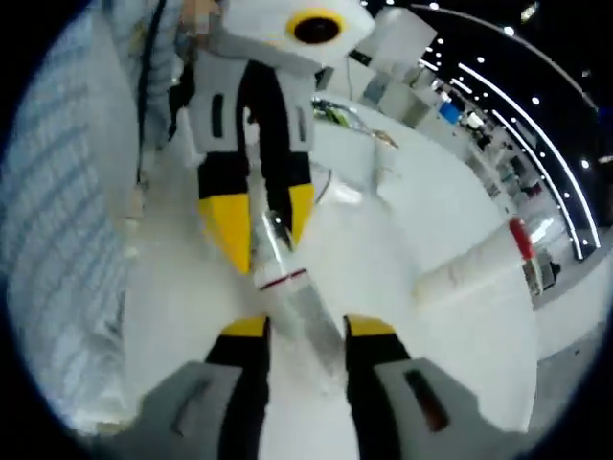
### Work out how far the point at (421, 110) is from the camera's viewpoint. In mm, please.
about 2680 mm

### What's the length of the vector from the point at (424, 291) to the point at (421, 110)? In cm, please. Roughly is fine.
about 382 cm

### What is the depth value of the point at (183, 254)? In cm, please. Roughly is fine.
about 13 cm

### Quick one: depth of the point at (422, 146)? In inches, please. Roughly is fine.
about 20 in

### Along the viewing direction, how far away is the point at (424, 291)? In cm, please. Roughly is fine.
about 17 cm

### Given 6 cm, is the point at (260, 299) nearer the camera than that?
no

